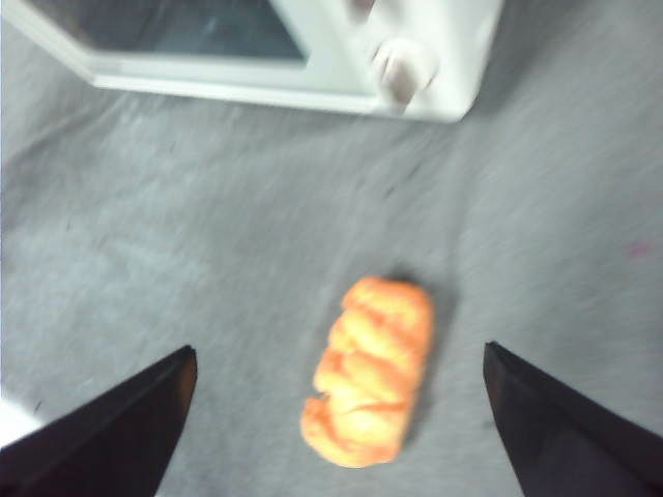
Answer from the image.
- the spot at (212, 267) depth from viewpoint: 361 millimeters
- point-to-point distance the spot at (308, 278)–the spot at (584, 334): 175 millimeters
- the bread z distance from camera: 251 millimeters
